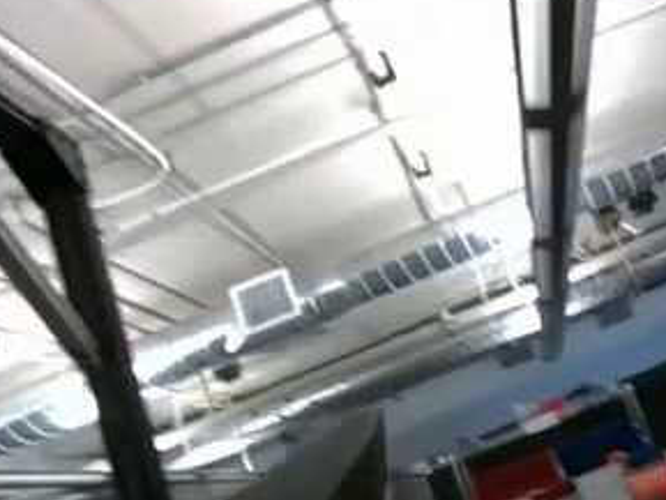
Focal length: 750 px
Can you measure the spot at pixel x=342, y=464 to the spot at pixel x=243, y=118? Answer in cm. Answer: Roughly 319 centimetres.
What depth would a depth sensor at the camera report for the spot at pixel x=243, y=118? Answer in cm. Answer: The spot at pixel x=243, y=118 sits about 321 centimetres away.
How far does the camera sit from the spot at pixel x=342, y=464? Answer in cm. Answer: Looks like 8 centimetres.
